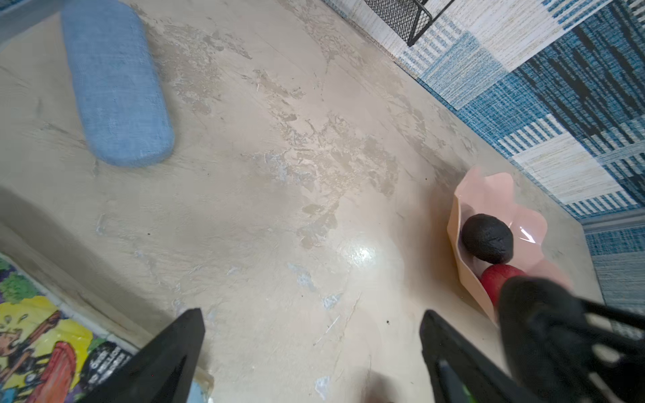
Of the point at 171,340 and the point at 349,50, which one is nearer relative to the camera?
the point at 171,340

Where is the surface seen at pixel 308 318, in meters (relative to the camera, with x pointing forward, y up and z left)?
(0.229, -0.117, 0.003)

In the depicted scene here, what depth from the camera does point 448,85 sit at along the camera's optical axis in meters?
0.517

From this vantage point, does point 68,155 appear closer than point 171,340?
No

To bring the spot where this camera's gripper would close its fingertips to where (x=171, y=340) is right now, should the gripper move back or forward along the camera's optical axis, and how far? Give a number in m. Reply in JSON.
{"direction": "back", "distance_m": 0.018}

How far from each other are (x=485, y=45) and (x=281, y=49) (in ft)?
1.338

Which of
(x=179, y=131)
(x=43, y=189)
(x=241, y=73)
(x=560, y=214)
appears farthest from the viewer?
(x=560, y=214)

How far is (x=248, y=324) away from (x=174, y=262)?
8.3 centimetres

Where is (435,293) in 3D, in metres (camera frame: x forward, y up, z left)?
(0.315, -0.129, -0.173)

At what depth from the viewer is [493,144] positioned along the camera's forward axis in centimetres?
59.5

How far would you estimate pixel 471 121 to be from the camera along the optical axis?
564mm

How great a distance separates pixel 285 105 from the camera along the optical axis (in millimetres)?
306

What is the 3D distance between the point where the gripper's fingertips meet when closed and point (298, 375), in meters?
0.155

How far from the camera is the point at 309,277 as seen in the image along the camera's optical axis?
242 mm

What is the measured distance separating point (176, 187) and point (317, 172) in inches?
6.25

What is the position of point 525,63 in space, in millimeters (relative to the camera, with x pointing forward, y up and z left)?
(445, 243, -425)

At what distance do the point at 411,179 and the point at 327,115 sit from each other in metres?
0.172

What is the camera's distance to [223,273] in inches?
8.18

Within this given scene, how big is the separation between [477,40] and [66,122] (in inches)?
24.80

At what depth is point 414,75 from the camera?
1.707 ft

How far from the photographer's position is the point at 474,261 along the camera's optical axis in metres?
0.360

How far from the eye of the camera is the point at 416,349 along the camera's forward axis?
273mm

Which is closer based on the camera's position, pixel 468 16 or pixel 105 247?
pixel 105 247

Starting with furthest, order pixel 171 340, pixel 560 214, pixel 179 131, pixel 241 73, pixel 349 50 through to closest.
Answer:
pixel 560 214
pixel 349 50
pixel 241 73
pixel 179 131
pixel 171 340

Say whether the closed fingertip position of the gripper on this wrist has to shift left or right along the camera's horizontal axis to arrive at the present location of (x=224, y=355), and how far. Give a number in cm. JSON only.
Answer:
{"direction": "left", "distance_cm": 7.2}

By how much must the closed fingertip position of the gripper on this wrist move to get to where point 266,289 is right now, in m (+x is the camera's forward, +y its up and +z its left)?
(0.126, -0.035, 0.043)

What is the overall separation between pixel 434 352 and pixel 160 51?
0.341m
